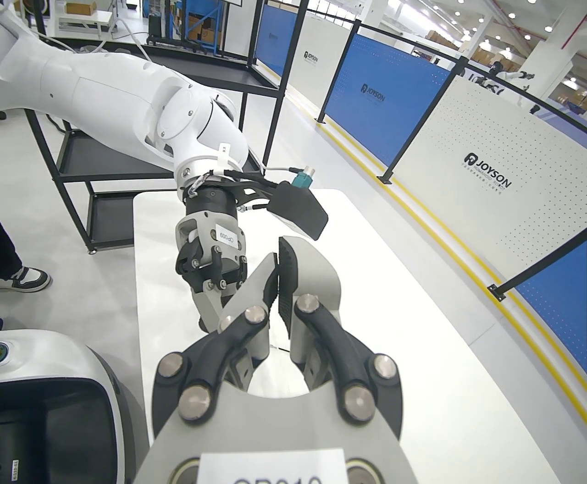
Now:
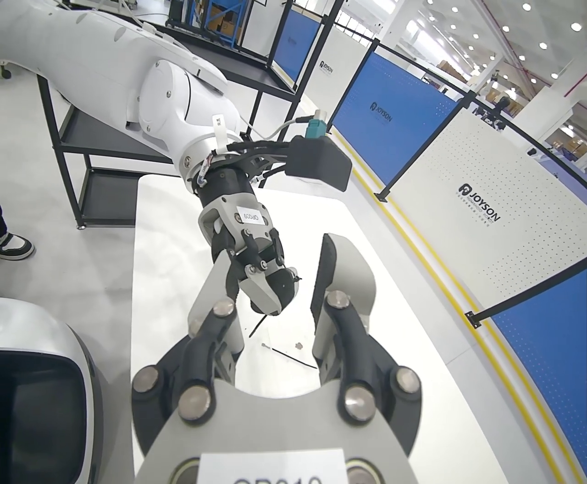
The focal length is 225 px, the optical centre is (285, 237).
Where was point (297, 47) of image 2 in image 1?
[279, 42]
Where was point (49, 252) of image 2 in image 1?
[65, 280]
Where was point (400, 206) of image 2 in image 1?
[406, 186]
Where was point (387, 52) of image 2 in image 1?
[372, 32]
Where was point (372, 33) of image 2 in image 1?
[353, 15]
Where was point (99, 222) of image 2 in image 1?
[109, 245]
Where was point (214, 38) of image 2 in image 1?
[196, 47]
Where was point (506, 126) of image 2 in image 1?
[505, 88]
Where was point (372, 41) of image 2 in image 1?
[354, 23]
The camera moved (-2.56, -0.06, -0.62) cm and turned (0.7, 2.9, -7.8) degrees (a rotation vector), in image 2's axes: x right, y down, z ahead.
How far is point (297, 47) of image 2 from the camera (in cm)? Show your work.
In image 1: (279, 42)
Lens distortion: too large to triangulate
Depth by eye: about 235.9 cm
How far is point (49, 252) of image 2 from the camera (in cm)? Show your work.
In image 1: (65, 280)
Lens distortion: too large to triangulate
Depth by eye: about 71.1 cm
